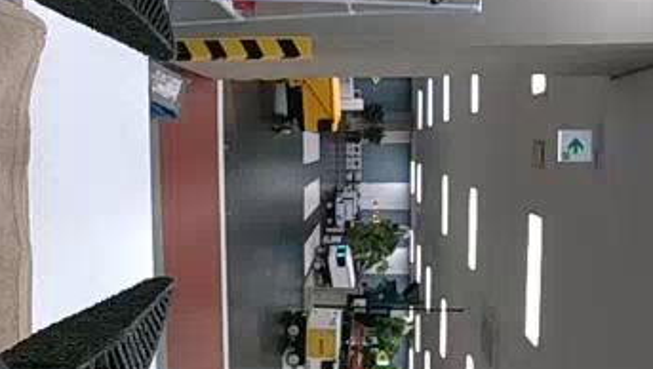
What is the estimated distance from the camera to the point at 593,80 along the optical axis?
2862mm

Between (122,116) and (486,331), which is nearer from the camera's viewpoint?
(122,116)

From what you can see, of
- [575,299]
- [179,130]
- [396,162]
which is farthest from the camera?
[396,162]

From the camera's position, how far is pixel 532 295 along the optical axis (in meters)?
4.024

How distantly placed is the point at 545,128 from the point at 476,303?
349.9 centimetres

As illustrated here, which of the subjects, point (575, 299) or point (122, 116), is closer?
point (122, 116)

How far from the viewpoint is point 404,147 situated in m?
10.159

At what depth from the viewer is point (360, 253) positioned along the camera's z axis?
9116 mm

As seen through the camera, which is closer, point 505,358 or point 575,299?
point 575,299

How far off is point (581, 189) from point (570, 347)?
1291mm

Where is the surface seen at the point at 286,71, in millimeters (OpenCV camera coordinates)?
(-245, -702, 2534)

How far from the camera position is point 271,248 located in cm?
477.0

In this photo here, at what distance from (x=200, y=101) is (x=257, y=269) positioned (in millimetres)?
2008

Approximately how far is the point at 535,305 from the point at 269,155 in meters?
3.129

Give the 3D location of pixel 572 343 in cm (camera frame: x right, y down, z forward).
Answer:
(196.6, 127.2, 325.5)

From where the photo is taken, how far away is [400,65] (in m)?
2.379

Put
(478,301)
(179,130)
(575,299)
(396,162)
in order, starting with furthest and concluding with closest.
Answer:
1. (396,162)
2. (478,301)
3. (575,299)
4. (179,130)

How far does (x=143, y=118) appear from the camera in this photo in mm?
540

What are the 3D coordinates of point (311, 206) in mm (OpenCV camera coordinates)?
(-269, 392, 7564)

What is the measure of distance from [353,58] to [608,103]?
1.846 m

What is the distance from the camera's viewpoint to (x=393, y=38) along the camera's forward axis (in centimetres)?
196.8

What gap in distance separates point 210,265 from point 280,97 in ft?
8.686

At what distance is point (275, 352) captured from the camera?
193.05 inches
